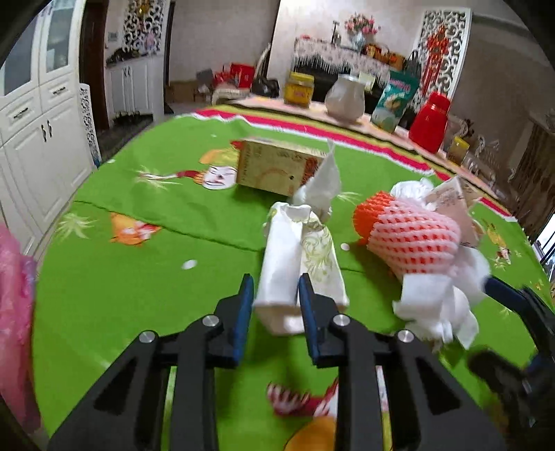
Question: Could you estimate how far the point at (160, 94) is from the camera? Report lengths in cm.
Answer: 226.2 cm

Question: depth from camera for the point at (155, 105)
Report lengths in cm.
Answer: 225.7 cm

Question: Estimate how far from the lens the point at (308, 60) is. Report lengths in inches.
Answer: 66.0 in

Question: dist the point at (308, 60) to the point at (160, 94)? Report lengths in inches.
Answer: 81.3 in

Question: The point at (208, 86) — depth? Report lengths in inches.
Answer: 117.9 in

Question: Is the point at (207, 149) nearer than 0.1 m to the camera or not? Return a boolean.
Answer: false

